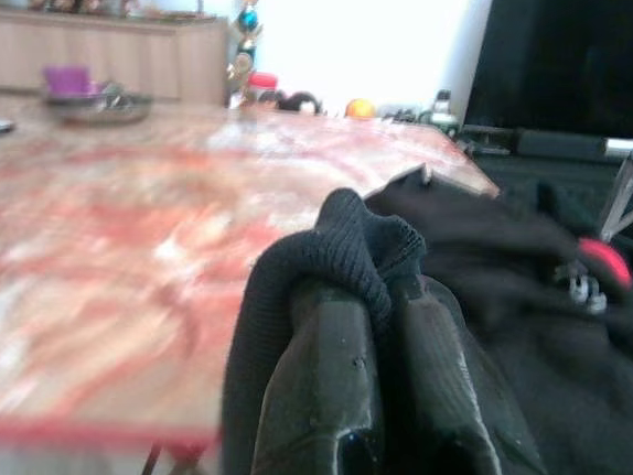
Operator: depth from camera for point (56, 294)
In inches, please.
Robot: 13.7 inches.
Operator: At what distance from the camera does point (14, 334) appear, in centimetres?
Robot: 30.7 centimetres.
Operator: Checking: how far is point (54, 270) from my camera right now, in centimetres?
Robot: 37.6 centimetres.
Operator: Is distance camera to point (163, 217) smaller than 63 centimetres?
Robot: Yes.
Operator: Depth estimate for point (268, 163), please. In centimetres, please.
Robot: 67.2 centimetres.
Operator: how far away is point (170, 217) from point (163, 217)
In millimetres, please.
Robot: 7 millimetres.
